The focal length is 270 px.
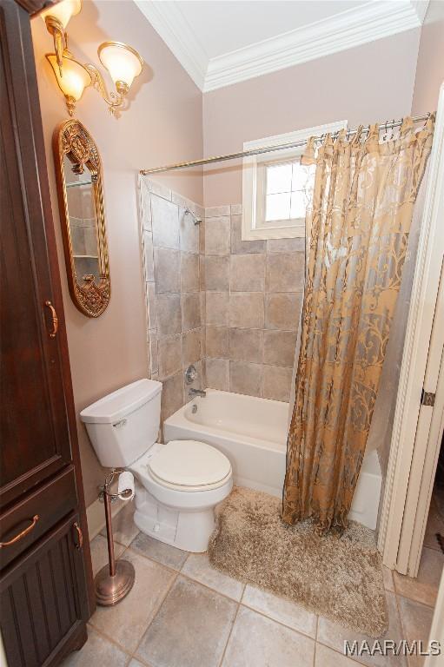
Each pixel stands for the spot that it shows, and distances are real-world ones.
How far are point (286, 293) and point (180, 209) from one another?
977mm

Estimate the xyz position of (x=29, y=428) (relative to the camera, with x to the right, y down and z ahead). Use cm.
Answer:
(-52, 26, 74)

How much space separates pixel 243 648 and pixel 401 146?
81.7 inches

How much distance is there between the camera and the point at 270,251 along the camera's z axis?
2.07 metres

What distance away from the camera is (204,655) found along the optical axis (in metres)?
1.00

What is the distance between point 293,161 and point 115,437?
7.10ft

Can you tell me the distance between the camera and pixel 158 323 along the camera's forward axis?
69.5 inches

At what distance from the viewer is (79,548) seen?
0.93m

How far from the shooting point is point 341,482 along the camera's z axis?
4.71ft

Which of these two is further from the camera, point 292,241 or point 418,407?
point 292,241

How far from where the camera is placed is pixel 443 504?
1.73 m

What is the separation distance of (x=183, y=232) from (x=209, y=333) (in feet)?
2.81

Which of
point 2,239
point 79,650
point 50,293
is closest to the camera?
point 2,239

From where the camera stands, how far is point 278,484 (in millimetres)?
1715

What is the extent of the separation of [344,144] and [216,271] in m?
1.23

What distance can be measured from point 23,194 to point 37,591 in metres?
1.10

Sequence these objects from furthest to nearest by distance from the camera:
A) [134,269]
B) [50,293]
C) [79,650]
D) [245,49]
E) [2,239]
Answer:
[245,49]
[134,269]
[79,650]
[50,293]
[2,239]

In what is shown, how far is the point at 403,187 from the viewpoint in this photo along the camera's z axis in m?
1.14

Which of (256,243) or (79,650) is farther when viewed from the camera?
(256,243)

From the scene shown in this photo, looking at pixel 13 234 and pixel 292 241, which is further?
pixel 292 241

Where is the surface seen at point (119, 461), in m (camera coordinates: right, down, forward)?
(-0.51, 0.64, 1.36)

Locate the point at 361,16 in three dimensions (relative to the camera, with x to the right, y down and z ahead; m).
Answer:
(0.82, -1.86, 1.59)

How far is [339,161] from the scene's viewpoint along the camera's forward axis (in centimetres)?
124
